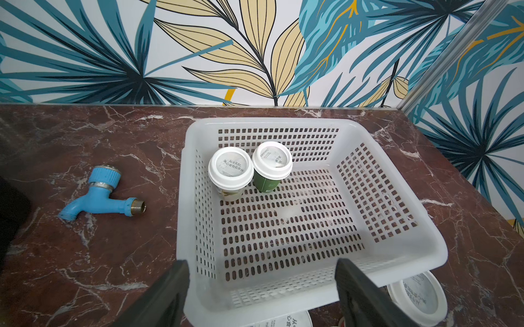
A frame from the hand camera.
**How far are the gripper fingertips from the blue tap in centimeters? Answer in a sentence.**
From the fingertips, the distance to the blue tap comes to 31.0 cm.

